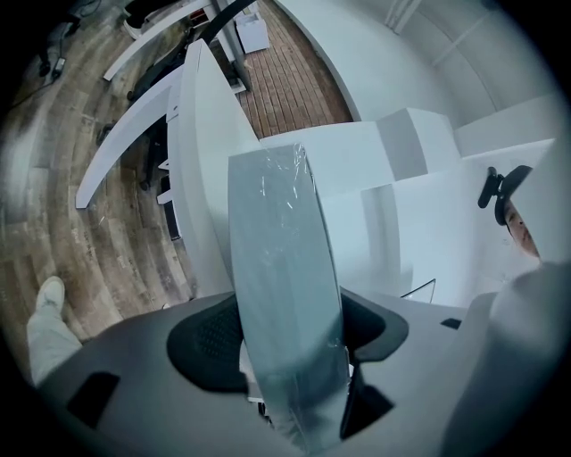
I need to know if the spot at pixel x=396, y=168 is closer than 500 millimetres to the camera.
no
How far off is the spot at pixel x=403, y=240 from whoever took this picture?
approximately 734 millimetres
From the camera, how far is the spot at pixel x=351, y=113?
approximately 760 millimetres
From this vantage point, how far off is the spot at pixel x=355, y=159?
approximately 666 millimetres
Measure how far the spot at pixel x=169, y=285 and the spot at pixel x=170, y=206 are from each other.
approximately 556 millimetres
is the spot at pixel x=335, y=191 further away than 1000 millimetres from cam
no
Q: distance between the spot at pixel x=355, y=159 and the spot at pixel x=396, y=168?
approximately 272 millimetres
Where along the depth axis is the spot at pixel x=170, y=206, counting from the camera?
approximately 744 millimetres
